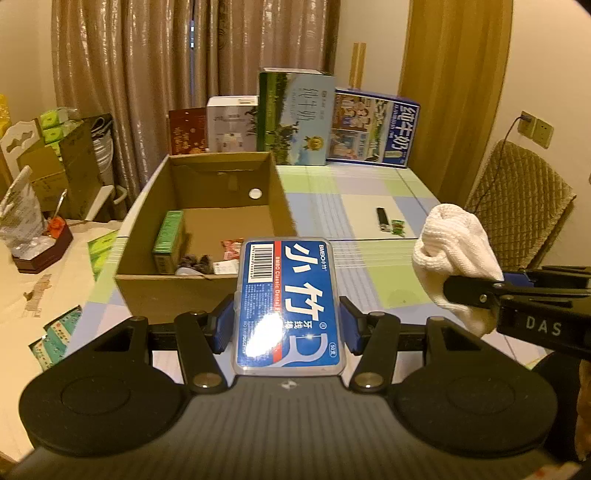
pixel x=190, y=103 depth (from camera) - 1446 mm.
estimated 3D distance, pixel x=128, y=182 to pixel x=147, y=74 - 737 mm.
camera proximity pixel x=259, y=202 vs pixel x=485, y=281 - Pixel x=485, y=281.
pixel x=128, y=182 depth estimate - 1635 mm.
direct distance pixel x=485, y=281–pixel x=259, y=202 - 514 mm.
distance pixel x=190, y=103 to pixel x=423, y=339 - 1711 mm.
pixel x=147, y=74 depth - 1290 mm.
